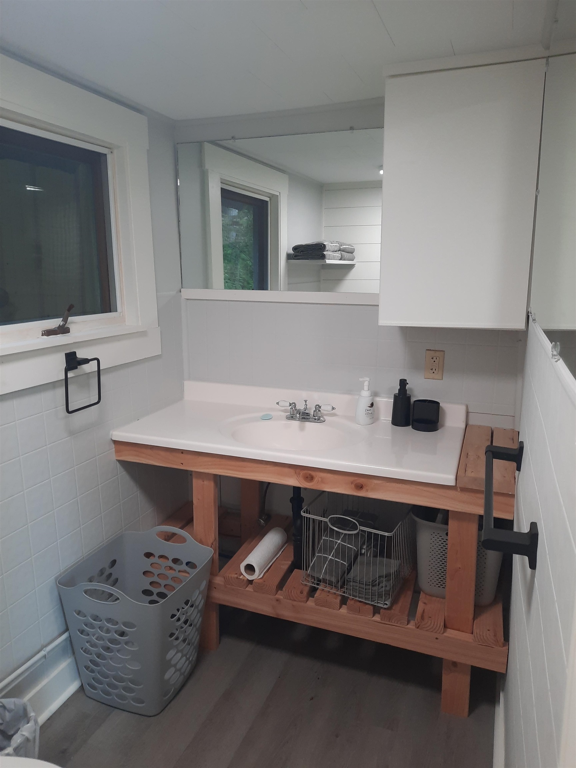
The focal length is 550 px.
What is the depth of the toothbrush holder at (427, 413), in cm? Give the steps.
Opposite edges: (425, 399), (425, 432)
True span ~ 12.5 cm
Span in pixels = 432 - 399 = 33 px
Distance = focal length * true span / span in pixels = 550 * 12.5 / 33 = 208.3 cm
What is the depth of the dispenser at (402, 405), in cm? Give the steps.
Opposite edges: (402, 378), (400, 426)
True span ~ 18.8 cm
Span in pixels = sqrt((402 - 400)**2 + (426 - 378)**2) = 48 px
Distance = focal length * true span / span in pixels = 550 * 18.8 / 48 = 215.4 cm
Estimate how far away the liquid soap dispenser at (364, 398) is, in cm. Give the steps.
Opposite edges: (364, 378), (364, 425)
True span ~ 18.8 cm
Span in pixels = 425 - 378 = 47 px
Distance = focal length * true span / span in pixels = 550 * 18.8 / 47 = 220.0 cm
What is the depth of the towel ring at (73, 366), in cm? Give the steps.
Opposite edges: (72, 351), (74, 413)
True span ~ 20.6 cm
Span in pixels = sqrt((74 - 72)**2 + (413 - 351)**2) = 62 px
Distance = focal length * true span / span in pixels = 550 * 20.6 / 62 = 182.7 cm
